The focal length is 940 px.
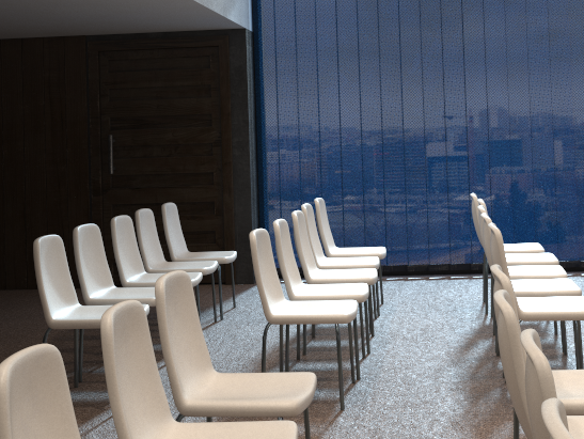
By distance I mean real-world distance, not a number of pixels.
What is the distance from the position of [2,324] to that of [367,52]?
4.06m

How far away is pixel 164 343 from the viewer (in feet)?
11.3

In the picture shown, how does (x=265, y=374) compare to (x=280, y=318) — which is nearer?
(x=265, y=374)

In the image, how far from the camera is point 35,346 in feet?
8.05

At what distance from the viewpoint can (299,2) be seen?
29.7 ft

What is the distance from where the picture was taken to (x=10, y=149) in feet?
30.8

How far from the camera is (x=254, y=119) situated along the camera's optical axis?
931 cm

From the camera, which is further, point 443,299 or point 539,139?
point 539,139

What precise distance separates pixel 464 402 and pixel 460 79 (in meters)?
4.64

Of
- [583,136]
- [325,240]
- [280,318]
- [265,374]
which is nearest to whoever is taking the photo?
[265,374]

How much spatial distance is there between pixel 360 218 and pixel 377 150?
687mm

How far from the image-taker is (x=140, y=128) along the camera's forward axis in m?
9.24

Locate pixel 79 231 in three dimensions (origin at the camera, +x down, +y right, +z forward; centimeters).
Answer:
(6, -128, 584)

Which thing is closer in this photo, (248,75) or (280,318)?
(280,318)

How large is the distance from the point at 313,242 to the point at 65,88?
11.6 feet

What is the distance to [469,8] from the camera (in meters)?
8.80

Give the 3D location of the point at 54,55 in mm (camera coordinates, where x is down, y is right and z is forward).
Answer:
(-1616, -2321, 9241)

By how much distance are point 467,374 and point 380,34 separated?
440 centimetres

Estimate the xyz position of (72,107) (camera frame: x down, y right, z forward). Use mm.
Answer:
(-1102, -2144, 9261)

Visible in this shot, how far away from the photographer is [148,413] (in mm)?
3105

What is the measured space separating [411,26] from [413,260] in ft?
7.45

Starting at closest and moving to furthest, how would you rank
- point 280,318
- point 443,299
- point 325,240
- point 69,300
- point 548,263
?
point 280,318, point 69,300, point 548,263, point 325,240, point 443,299

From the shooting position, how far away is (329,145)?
9144 millimetres
